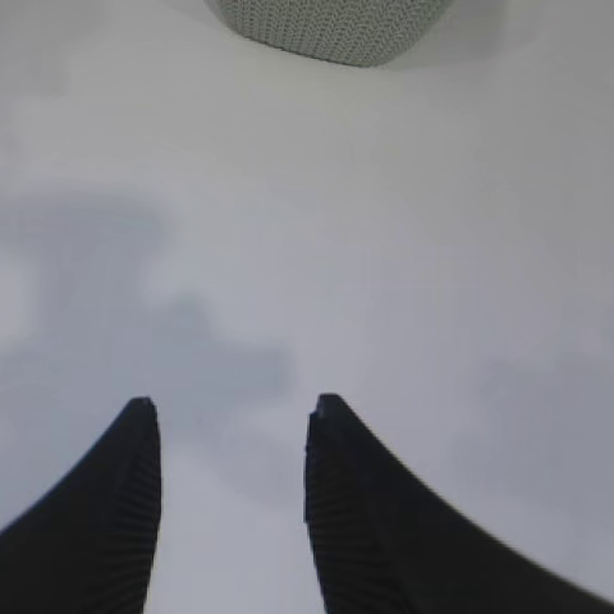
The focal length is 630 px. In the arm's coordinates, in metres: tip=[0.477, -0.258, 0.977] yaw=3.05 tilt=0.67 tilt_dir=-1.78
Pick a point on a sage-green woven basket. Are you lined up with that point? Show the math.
Sage-green woven basket: at (357, 32)
Going straight down, the gripper lands at: (187, 426)
Error right in the image: about 0.093 m
Error up in the image: about 0.213 m
Image right, in the arm's axes = (cos(yaw), sin(yaw)) = (cos(3.05), sin(3.05)) = (-0.996, 0.091)
Image up, in the arm's axes = (-sin(yaw), cos(yaw)) = (-0.091, -0.996)
Move = error right * image right + error up * image up = 0.093 * (-0.996, 0.091) + 0.213 * (-0.091, -0.996) = (-0.112, -0.204) m
Goal = tip + move = (0.477, -0.258) + (-0.112, -0.204) = (0.365, -0.462) m
Length of the move = sqrt((-0.112)^2 + (-0.204)^2) = 0.233 m
Lined up (within 0.02 m)? 0.233 >= 0.02, so no
